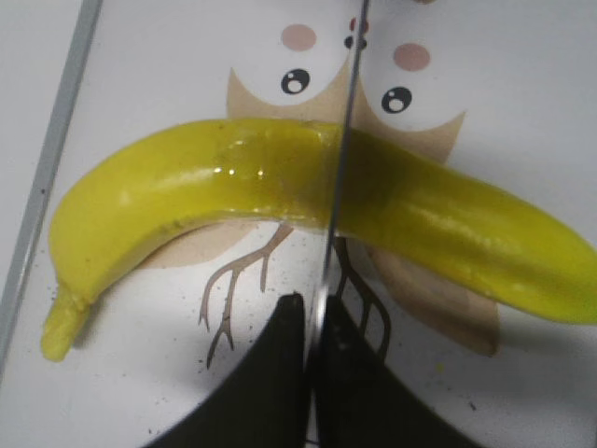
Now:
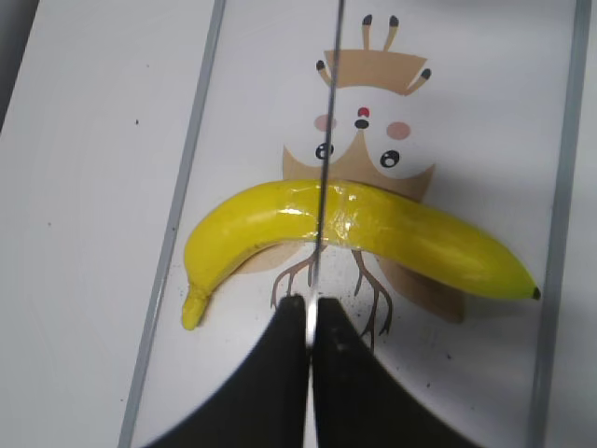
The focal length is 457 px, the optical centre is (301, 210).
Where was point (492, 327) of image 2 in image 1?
[540, 363]
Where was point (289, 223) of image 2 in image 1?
[236, 188]
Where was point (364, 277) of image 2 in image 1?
[348, 281]
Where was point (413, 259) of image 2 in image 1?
[442, 259]
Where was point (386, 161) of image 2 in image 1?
[391, 104]
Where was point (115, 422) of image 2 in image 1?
out of view
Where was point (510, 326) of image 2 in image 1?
[566, 362]
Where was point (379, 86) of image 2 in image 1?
out of view
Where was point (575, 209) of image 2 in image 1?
out of view
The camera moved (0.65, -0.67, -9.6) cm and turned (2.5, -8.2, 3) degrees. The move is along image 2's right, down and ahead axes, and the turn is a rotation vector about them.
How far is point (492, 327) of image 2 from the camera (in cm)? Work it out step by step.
Same point in image 1: (540, 363)
Lens distortion: small
Corrected for the turn = (540, 363) rotated by (-2.5, 8.2, -3) degrees = (645, 385)
Parallax in x = 645 - 492 = 153 px
Pixels from centre = 645 - 301 = 344 px
Depth = (focal length * move right - pixels from centre * move ahead) / parallax = (457 * 0.65 - 344 * (-9.6)) / 153 = (297.05 - (-3302.4)) / 153 = 3599.45 / 153 = 23.5 cm
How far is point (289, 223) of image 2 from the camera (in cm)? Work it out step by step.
Same point in image 1: (236, 188)
Lens distortion: small
Corrected for the turn = (236, 188) rotated by (-2.5, 8.2, -3) degrees = (301, 210)
Parallax in y = 210 - 223 = -13 px
Pixels from centre = 210 - 210 = 0 px
Depth = (focal length * move down - pixels from centre * move ahead) / parallax = (457 * (-0.67) - 0 * (-9.6)) / (-13) = (-306.19 - 0) / (-13) = -306.19 / (-13) = 23.6 cm
